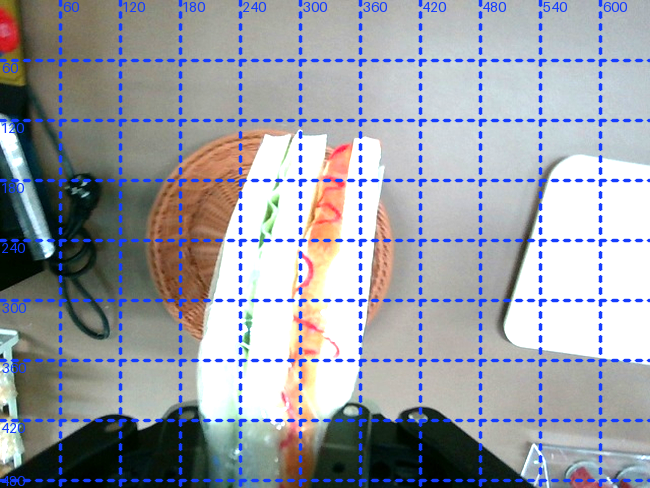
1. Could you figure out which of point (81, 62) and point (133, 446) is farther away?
Point (81, 62)
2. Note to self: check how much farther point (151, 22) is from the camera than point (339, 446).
35.4 cm
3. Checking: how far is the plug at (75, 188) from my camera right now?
47.7 cm
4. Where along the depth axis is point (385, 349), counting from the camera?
56.8 cm
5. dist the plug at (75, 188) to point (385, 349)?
45.6 cm
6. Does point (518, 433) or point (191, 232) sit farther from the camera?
Point (518, 433)
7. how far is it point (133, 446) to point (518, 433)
65.6 cm
